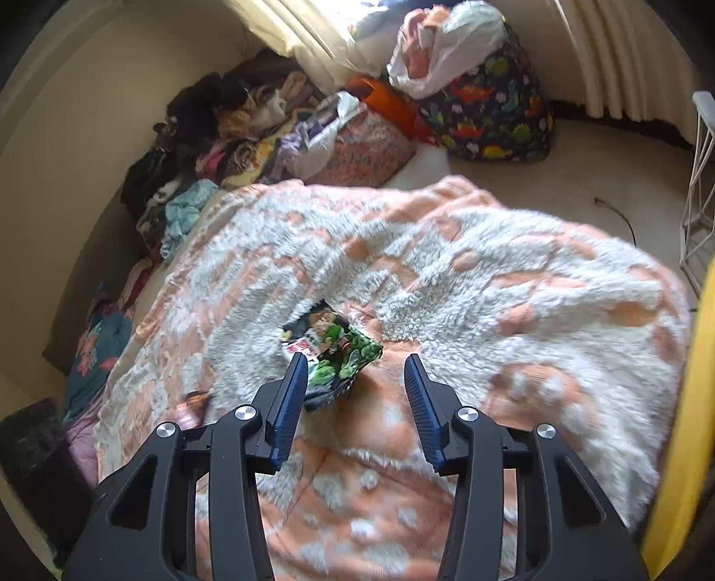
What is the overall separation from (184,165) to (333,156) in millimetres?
883

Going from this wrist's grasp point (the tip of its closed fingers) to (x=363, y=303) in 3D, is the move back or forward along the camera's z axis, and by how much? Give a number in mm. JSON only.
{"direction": "forward", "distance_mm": 50}

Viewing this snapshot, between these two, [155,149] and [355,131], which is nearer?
[355,131]

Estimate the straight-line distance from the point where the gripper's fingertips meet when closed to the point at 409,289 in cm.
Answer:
6.1

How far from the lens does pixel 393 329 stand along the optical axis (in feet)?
0.513

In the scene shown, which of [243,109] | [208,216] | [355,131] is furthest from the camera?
[243,109]

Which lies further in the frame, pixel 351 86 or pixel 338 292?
pixel 351 86

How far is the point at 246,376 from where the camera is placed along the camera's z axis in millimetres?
205

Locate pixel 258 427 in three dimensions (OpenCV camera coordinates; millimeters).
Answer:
(-30, 41, 73)

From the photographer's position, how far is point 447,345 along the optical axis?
131mm

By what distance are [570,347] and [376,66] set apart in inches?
64.59

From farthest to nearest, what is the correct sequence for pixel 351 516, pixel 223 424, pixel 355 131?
pixel 355 131, pixel 351 516, pixel 223 424

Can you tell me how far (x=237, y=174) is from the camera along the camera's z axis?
1.296 metres

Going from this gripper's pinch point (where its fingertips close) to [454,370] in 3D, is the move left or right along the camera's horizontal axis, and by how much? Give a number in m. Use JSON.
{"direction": "right", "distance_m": 0.046}

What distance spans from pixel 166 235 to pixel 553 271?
1378 millimetres

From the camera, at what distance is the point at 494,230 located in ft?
0.497

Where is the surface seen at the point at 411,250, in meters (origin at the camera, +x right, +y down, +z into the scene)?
(0.037, -0.028, 0.178)

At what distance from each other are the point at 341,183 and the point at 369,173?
0.442 ft

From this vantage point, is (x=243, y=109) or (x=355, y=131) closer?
(x=355, y=131)

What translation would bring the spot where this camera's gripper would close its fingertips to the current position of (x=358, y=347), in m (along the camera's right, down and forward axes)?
(0.000, -0.008, 0.015)

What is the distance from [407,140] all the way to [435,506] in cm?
141.9

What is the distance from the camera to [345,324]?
0.512 ft

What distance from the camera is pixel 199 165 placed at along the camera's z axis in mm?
1229

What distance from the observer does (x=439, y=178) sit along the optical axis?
39.71 inches

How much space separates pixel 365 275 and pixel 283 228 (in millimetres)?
135

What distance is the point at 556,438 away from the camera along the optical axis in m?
0.057

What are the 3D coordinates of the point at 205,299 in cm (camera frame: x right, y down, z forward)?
(-21.8, 0.9, 35.7)
